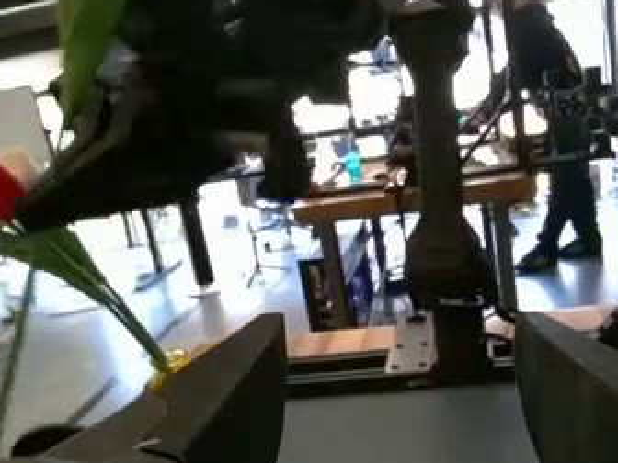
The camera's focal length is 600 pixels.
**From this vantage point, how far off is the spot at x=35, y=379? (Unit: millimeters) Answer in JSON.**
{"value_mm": 3234}

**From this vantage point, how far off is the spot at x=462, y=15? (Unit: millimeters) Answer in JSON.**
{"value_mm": 603}

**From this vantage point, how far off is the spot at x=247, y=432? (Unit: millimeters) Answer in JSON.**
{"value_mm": 79}

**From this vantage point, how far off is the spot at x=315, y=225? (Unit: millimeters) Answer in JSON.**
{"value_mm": 2030}

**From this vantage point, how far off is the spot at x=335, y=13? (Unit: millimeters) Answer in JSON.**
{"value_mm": 365}

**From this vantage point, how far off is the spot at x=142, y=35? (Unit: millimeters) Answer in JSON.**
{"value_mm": 292}

